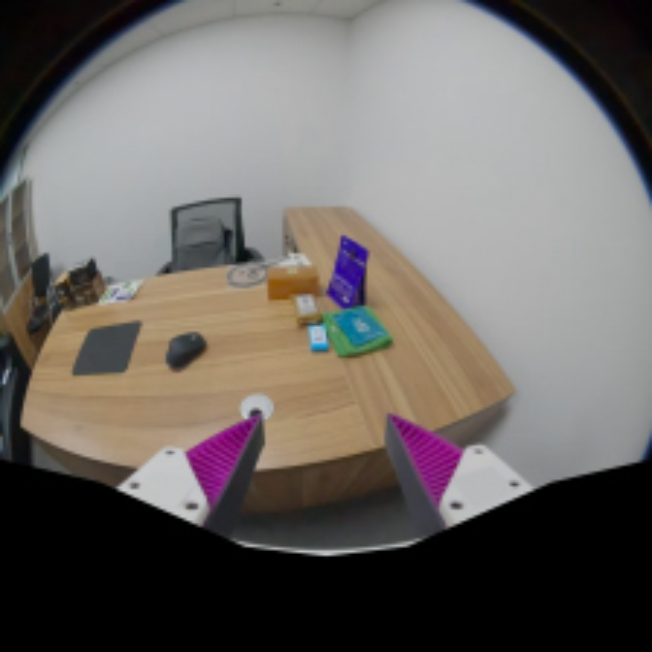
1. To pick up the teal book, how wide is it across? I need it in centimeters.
14.2 centimetres.
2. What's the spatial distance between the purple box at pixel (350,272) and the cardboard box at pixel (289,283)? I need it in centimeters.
18.2 centimetres.
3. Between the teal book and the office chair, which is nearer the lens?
The teal book.
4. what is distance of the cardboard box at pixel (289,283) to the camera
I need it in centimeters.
73.9 centimetres.
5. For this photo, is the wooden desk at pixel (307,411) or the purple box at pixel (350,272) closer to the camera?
The wooden desk.
